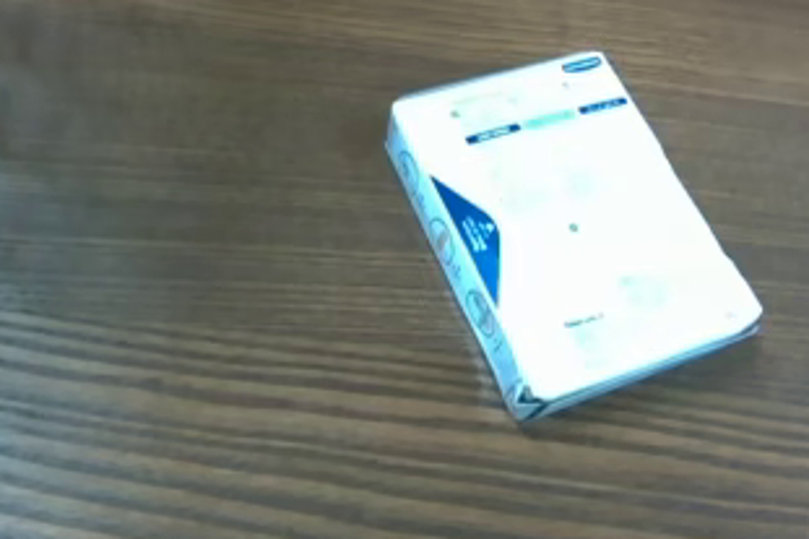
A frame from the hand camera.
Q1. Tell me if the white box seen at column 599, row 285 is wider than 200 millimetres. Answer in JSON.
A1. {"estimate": false}

